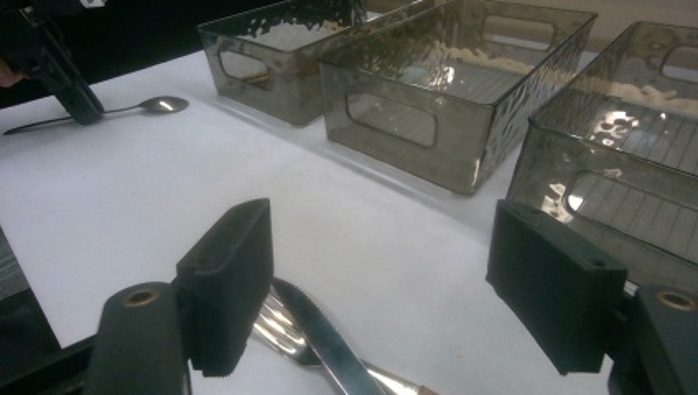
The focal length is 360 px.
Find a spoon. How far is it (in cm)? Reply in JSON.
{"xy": [160, 104], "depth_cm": 40.0}
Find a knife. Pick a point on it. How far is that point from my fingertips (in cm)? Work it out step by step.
Where the fingertips would meet: at (376, 218), depth ≈ 11.2 cm
Knife: at (343, 364), depth ≈ 16.8 cm
Ahead = object depth - fingertip depth = 16.8 - 11.2 = 5.6 cm
Right of the fingertips ≈ -1.1 cm
Down from the fingertips ≈ 7.2 cm
Distance = √(ahead² + right² + down²) = √(5.6² + (-1.1)² + 7.2²) = 9.2 cm
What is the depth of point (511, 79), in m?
0.425
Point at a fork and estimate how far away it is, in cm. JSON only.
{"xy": [275, 325], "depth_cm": 19.7}
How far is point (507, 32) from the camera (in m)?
0.437
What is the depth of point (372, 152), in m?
0.308
